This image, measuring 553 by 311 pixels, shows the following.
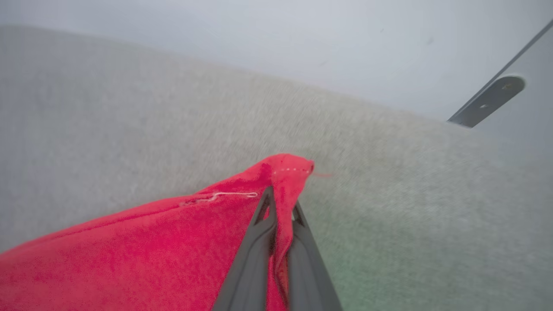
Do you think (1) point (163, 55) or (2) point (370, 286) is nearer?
(2) point (370, 286)

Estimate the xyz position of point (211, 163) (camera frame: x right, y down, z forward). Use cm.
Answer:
(-5.0, 0.7, 16.3)

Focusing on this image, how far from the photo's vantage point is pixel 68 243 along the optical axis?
13.2cm

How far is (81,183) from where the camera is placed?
0.518 feet

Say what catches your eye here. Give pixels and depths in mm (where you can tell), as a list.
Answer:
- garment [130,255]: 130 mm
- pale wall [259,42]
- dark metal bar [488,99]

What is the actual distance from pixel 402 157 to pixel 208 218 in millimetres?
152

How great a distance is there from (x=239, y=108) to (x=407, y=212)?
15.5 centimetres

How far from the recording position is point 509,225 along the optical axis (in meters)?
0.143

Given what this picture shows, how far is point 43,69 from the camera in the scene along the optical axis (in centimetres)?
22.2

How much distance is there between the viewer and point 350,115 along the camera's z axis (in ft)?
0.612

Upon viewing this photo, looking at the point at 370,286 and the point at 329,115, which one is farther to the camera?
the point at 329,115

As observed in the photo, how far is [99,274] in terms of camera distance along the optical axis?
4.95 inches

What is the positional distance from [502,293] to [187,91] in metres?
0.281

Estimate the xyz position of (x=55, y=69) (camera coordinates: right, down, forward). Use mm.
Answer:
(-243, -93, 221)

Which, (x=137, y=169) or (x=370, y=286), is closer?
(x=370, y=286)

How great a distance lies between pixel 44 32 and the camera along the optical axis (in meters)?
0.262

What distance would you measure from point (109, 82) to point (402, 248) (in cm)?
29.2

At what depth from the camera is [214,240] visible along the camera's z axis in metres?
0.135
